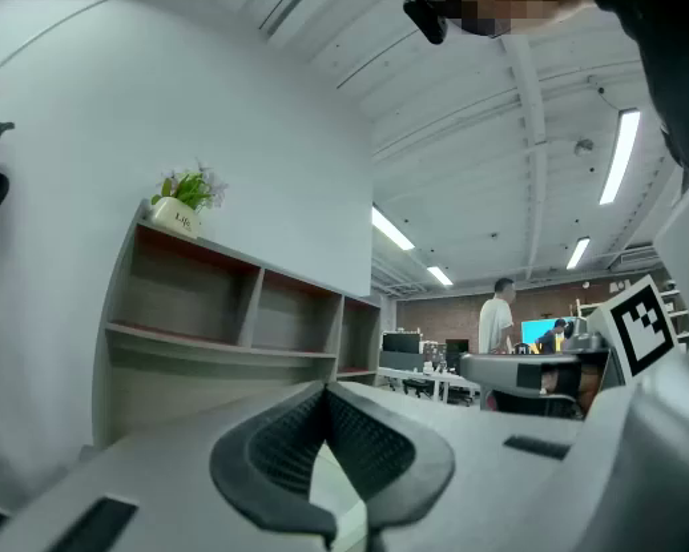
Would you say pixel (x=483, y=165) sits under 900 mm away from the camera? no
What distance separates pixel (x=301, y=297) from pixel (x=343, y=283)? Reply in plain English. Approximately 258 mm.
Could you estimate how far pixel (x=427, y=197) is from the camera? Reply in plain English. Its depth is about 2609 mm.
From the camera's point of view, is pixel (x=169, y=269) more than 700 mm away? no
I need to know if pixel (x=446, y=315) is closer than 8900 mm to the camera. yes
